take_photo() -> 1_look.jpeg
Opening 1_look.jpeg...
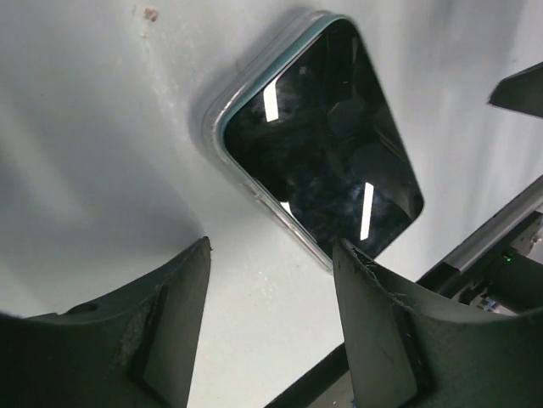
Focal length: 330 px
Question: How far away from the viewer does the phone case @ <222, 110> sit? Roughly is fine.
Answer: About 13 cm.

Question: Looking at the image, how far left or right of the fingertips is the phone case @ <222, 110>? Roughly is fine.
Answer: Left 2 cm.

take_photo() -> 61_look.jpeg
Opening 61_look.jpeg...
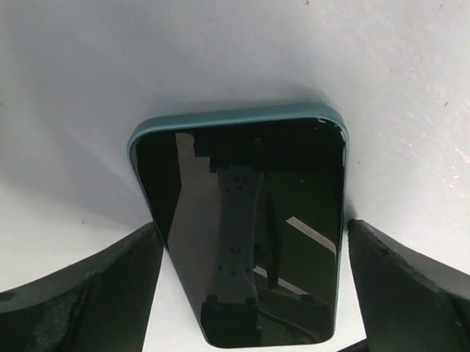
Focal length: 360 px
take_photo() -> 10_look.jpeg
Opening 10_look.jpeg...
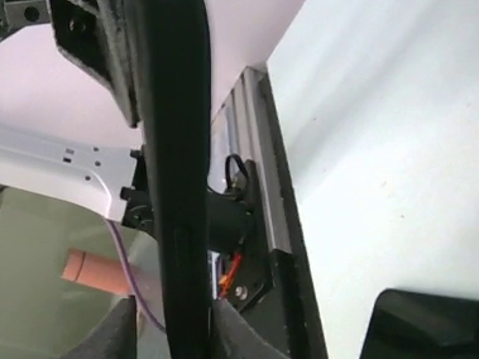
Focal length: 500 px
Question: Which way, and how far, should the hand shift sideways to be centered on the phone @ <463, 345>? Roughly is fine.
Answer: Right 16 cm.

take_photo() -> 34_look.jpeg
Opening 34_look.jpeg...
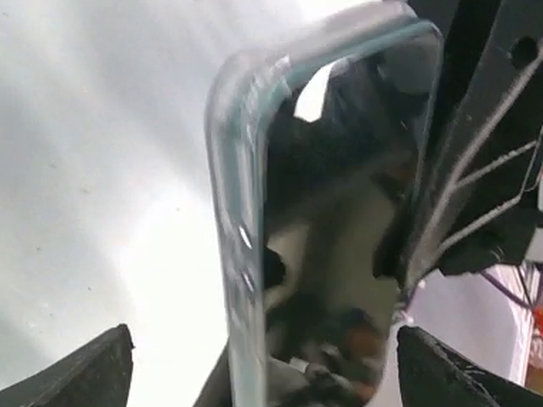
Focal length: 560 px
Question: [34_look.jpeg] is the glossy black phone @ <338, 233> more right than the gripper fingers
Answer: Yes.

